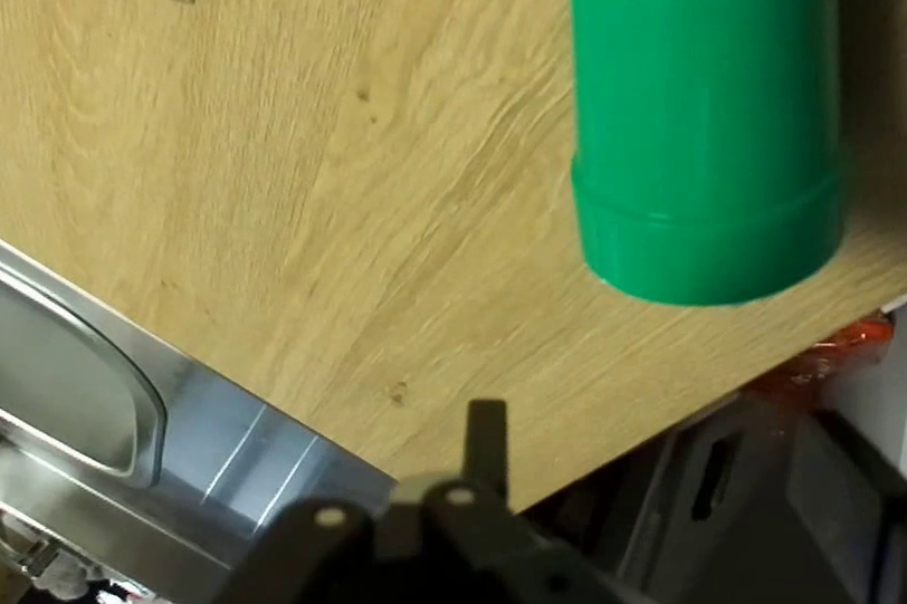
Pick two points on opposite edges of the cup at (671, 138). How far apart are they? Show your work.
Actual size ~ 6.5 cm
Endpoints: (576, 139), (839, 137)
Size in pixels = sqrt((839 - 576)**2 + (139 - 137)**2) = 263 px
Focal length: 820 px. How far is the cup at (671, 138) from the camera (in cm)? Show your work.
Distance = focal length * actual size / size in pixels = 820 * 6.5 / 263 = 20.3 cm
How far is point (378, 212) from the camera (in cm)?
36.6
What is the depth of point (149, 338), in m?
0.577
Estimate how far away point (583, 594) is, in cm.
9.4
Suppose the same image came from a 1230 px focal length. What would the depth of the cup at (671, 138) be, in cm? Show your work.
Distance = focal length * actual size / size in pixels = 1230 * 6.5 / 263 = 30.4 cm
